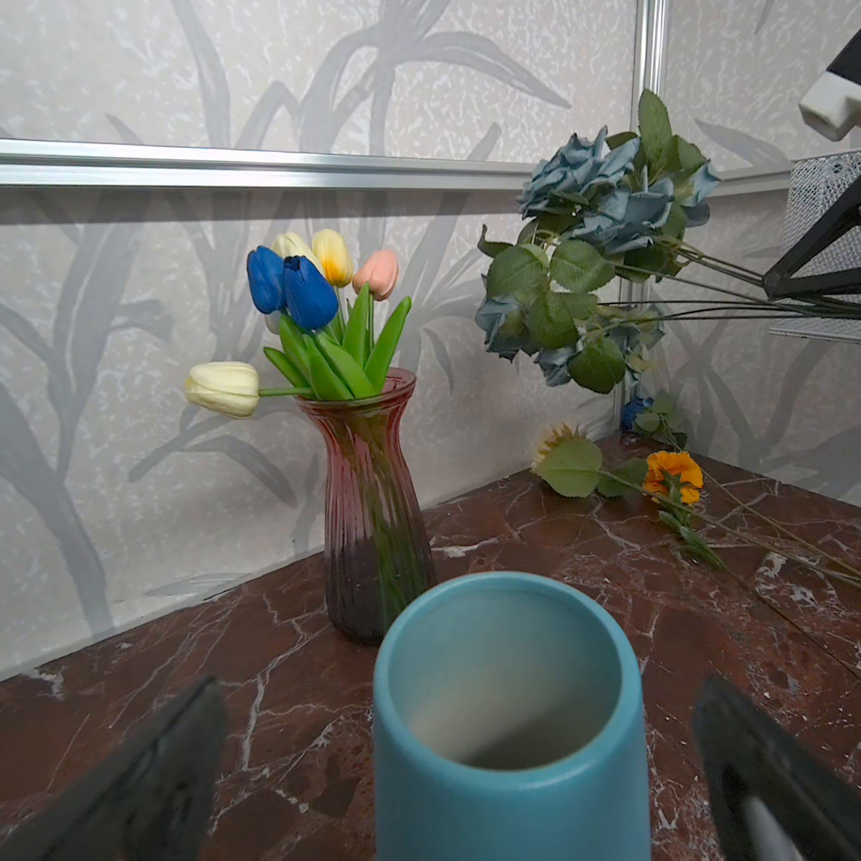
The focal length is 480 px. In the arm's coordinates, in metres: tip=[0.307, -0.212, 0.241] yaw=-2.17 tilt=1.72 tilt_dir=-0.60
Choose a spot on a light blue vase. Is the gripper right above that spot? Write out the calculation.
Light blue vase: pixel (482, 643)
Where the gripper would land: (463, 770)
Gap right in the image ≈ 0.005 m
Gap up in the image ≈ 0.059 m
Image right, in the arm's axes = (cos(yaw), sin(yaw)) = (cos(-2.17), sin(-2.17)) = (-0.564, -0.826)
Image up, in the arm's axes = (-sin(yaw), cos(yaw)) = (0.826, -0.564)
Move = gap right × image right + gap up × image up = 0.005 × (-0.564, -0.826) + 0.059 × (0.826, -0.564) = (0.046, -0.037) m
Target = tip + move = (0.307, -0.212) + (0.046, -0.037) = (0.353, -0.249) m
Length of the move = √(0.046² + (-0.037)²) = 0.059 m
Lined up (within 0.02 m)? 0.059 ≥ 0.02, so no
